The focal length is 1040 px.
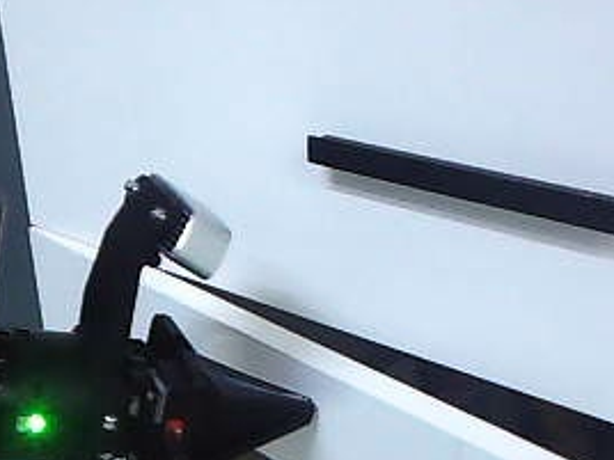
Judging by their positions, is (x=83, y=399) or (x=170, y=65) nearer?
(x=83, y=399)

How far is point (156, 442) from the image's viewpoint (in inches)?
16.58

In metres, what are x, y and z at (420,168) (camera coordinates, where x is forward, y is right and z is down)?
(0.433, 0.046, -0.025)

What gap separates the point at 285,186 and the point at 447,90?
0.104 meters

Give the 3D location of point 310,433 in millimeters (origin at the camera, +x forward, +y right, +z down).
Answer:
(503, 2, 99)

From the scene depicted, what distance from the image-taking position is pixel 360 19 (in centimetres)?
44.4

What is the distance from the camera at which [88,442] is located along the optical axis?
411 mm

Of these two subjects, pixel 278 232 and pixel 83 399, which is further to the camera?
pixel 278 232

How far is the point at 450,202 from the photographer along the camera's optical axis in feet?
1.463

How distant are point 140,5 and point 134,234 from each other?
0.164 meters

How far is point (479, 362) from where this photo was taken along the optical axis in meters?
0.464

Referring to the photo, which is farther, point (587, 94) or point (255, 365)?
point (255, 365)

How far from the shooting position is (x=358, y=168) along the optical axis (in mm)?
452

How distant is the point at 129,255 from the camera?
40.5 cm

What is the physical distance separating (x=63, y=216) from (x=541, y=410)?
0.311 metres

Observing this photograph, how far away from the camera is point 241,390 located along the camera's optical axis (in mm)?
461

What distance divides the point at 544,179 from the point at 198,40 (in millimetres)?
184

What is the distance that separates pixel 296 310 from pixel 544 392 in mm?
134

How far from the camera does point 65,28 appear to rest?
22.09 inches

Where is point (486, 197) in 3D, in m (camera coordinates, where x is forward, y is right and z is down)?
(0.418, 0.071, -0.012)

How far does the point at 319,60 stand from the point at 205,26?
0.224ft
